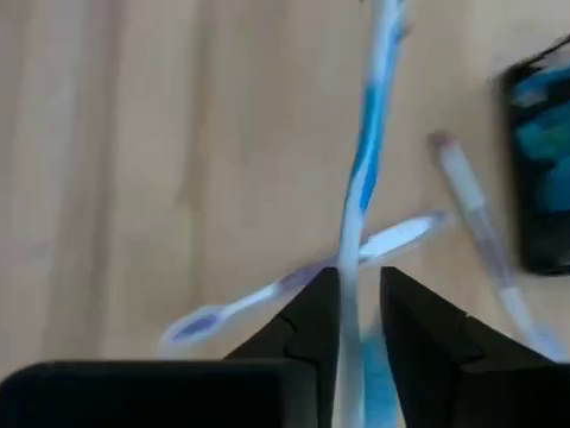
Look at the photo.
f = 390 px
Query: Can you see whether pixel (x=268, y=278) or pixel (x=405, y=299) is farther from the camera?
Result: pixel (x=268, y=278)
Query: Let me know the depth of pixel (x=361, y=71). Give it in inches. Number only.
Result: 9.8
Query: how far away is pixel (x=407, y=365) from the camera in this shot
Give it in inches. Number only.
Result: 3.1
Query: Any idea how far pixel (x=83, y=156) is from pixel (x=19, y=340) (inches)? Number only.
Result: 3.8
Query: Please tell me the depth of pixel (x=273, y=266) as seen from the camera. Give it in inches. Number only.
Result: 8.9
